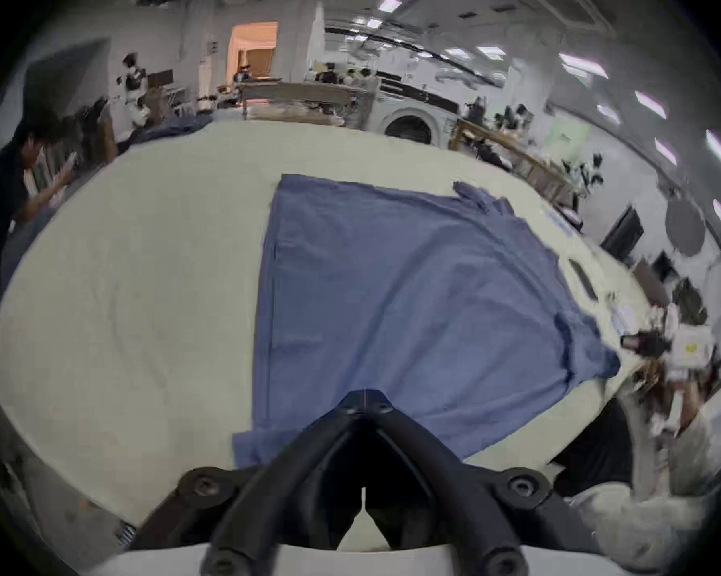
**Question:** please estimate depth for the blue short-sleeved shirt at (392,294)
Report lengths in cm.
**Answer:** 27

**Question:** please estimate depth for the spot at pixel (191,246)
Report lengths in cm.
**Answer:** 24

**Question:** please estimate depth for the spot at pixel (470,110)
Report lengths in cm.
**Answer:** 160

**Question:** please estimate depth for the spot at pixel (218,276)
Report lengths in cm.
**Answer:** 23

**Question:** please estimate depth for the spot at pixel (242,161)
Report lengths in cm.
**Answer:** 42

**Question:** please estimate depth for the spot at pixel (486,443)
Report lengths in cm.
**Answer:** 18

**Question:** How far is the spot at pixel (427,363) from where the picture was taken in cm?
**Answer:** 23

